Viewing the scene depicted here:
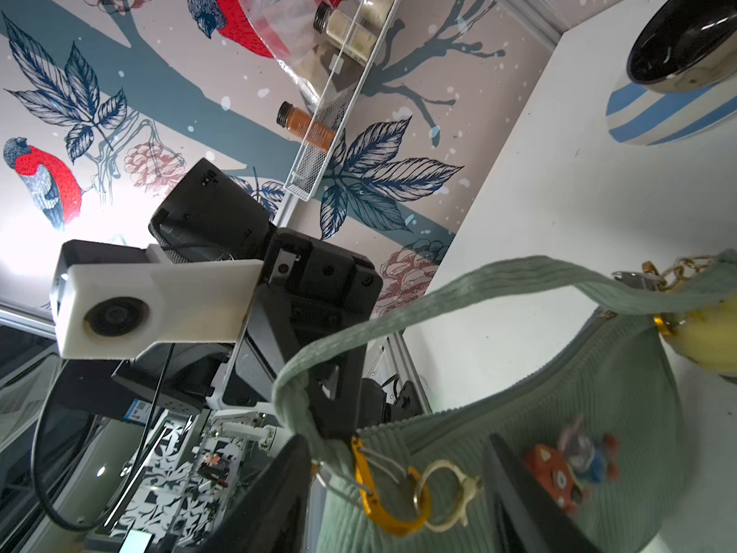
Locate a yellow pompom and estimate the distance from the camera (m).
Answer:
(730, 330), 0.157 m

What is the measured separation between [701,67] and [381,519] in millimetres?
417

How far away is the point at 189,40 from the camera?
61.6 centimetres

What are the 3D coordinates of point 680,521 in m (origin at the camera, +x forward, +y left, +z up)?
(0.204, -0.223, -0.164)

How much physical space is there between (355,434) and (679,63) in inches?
18.23

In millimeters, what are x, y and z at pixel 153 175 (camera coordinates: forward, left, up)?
(689, 446, 197)

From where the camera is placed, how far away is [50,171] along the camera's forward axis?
676mm

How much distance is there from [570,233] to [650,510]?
0.975 feet

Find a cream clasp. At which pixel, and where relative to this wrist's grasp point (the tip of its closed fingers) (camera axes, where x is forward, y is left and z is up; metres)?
(454,494), offset (0.026, -0.026, -0.031)

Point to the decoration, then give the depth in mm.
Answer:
(573, 460), 154 mm

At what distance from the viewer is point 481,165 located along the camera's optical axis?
726 millimetres

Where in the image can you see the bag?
(622, 383)

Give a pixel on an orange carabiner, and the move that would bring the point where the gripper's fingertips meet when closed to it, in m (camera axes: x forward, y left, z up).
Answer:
(371,498), offset (0.012, 0.008, -0.022)

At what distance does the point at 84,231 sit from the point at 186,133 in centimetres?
29.8

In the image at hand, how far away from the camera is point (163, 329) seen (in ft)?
0.539

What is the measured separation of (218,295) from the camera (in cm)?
18.0

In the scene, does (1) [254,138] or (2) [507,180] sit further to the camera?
(1) [254,138]

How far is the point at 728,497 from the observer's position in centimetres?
18.6

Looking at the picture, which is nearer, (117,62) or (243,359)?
(243,359)

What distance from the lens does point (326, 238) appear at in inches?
29.97

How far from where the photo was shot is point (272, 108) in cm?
66.2

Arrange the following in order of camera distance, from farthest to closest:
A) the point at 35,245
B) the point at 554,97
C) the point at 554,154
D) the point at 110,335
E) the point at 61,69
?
the point at 35,245 → the point at 61,69 → the point at 554,97 → the point at 554,154 → the point at 110,335

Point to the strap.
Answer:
[429, 307]
